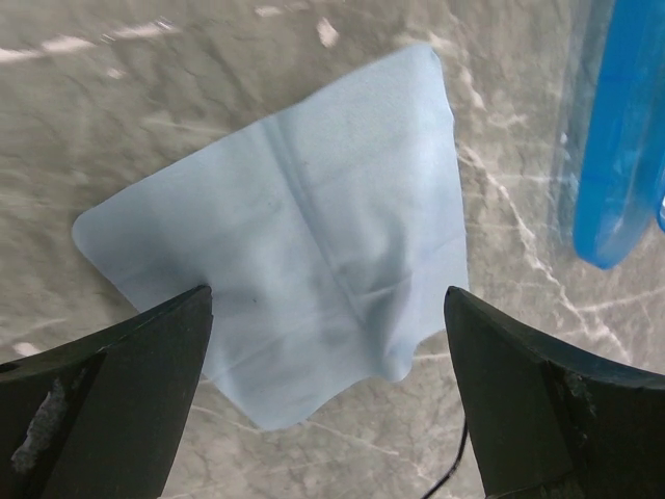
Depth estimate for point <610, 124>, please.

Looks like 159 millimetres.

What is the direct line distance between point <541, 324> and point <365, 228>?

That's roughly 157 millimetres.

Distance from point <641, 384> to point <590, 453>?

I get 13 millimetres.

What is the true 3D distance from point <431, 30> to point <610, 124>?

83 millimetres

